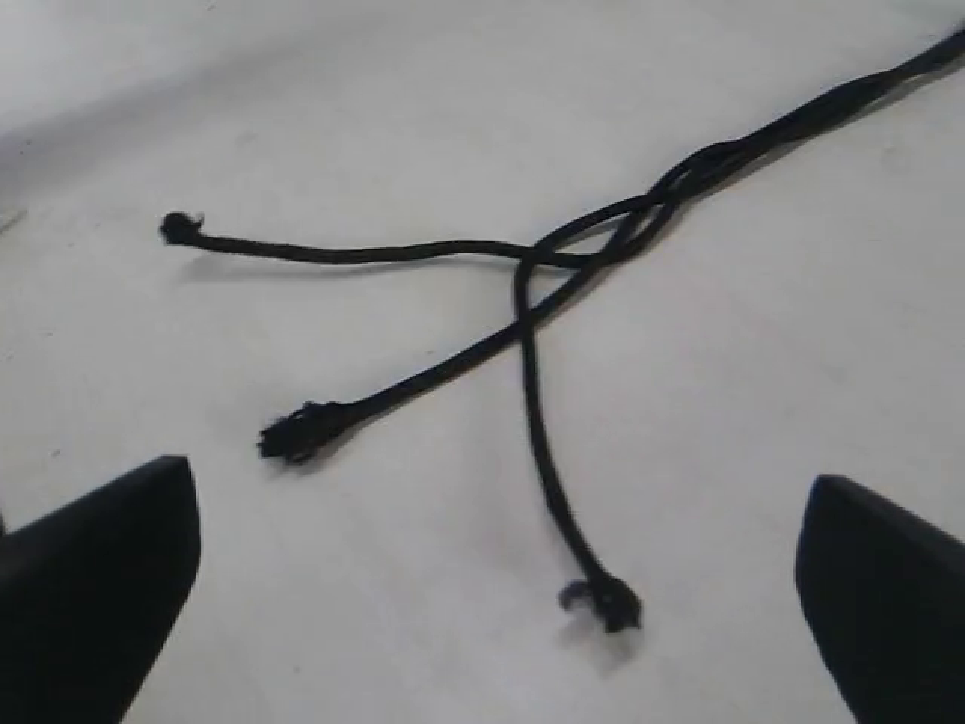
hand lateral shift for the knot located at 614,604: 41 mm right
Own-frame vertical gripper shift toward the knot located at 614,604: Down
